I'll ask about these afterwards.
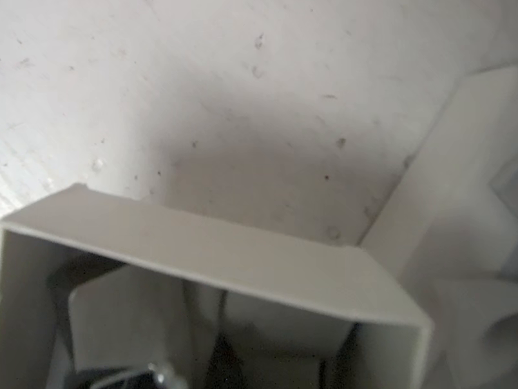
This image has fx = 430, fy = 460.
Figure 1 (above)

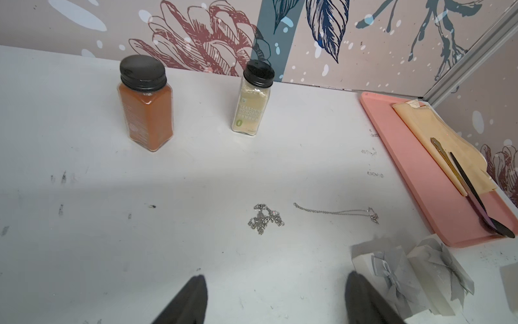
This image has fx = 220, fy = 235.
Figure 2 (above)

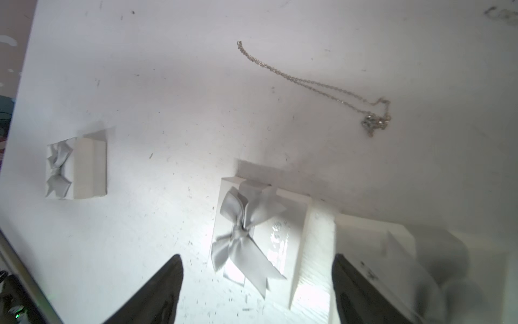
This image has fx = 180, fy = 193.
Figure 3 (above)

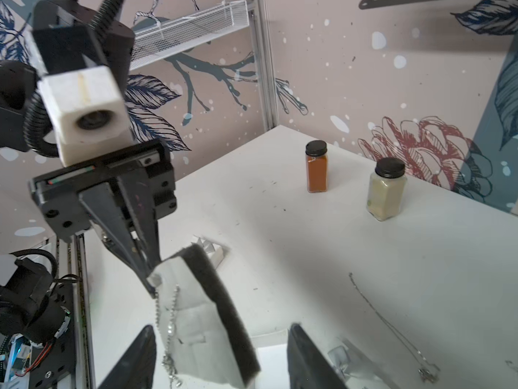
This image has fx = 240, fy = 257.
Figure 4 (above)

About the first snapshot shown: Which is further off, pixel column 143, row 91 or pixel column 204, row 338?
pixel column 143, row 91
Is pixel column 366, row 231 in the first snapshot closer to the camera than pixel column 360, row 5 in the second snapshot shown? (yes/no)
yes
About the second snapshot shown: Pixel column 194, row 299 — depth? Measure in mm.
84
